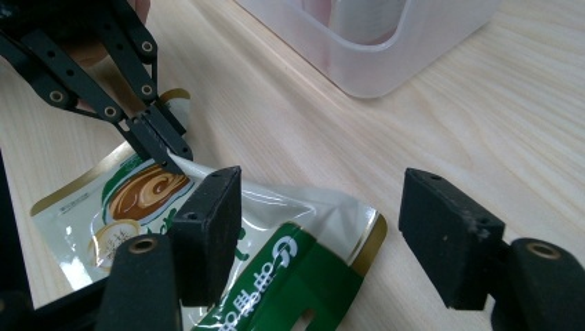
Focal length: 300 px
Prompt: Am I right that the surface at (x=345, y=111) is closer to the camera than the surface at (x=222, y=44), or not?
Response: yes

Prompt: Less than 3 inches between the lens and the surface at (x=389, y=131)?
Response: no

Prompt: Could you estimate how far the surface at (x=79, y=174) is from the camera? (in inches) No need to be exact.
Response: 8 inches

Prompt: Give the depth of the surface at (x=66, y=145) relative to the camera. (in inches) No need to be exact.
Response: 9 inches

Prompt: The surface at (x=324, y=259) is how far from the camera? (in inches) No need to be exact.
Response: 5 inches

